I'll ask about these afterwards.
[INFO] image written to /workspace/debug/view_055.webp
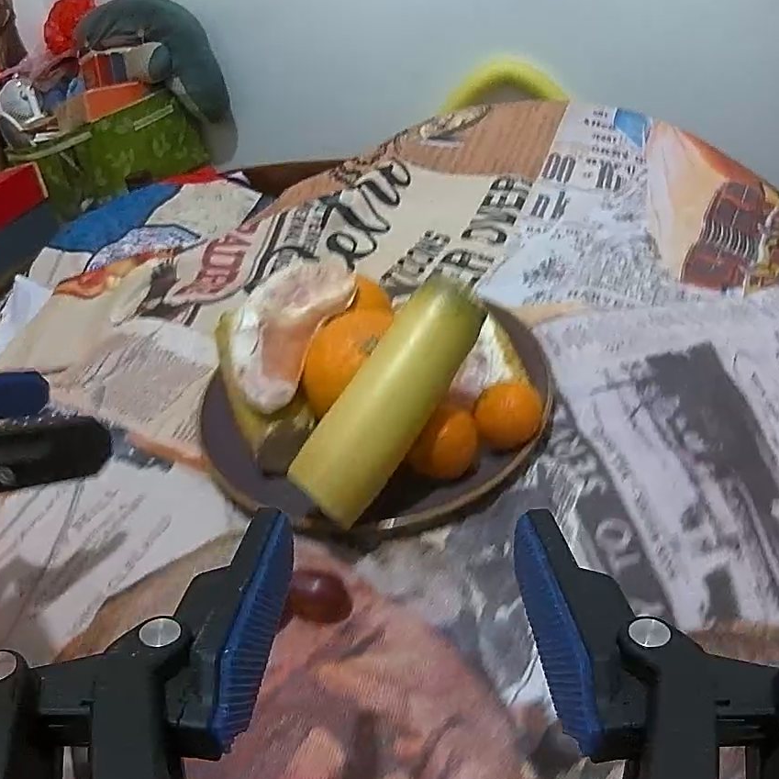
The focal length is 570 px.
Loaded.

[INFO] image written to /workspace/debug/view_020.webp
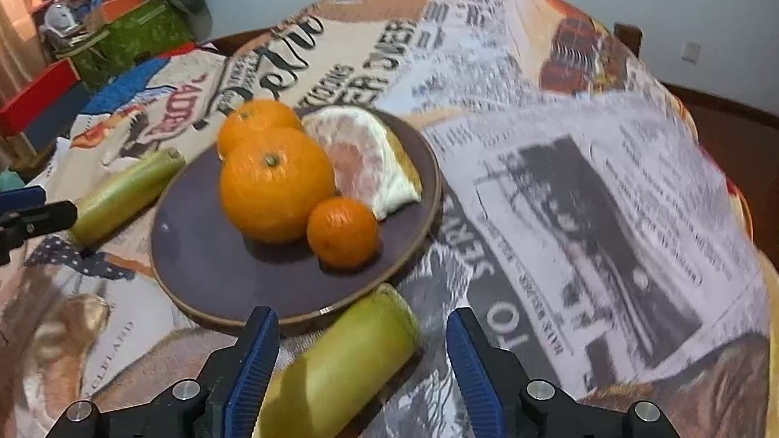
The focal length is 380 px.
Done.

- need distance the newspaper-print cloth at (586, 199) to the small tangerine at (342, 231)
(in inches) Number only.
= 6.3
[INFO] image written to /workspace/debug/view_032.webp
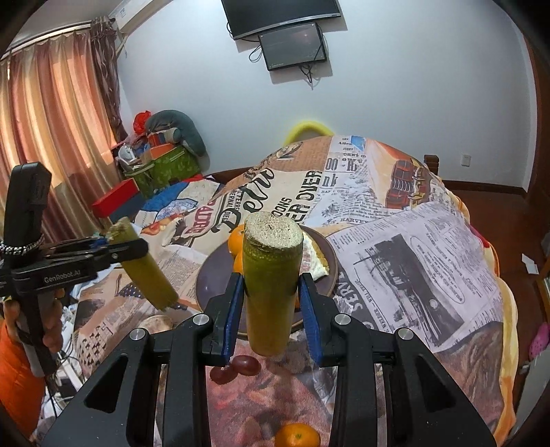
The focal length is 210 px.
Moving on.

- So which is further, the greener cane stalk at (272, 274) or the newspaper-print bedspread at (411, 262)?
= newspaper-print bedspread
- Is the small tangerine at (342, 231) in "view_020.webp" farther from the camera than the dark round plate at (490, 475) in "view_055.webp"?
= no
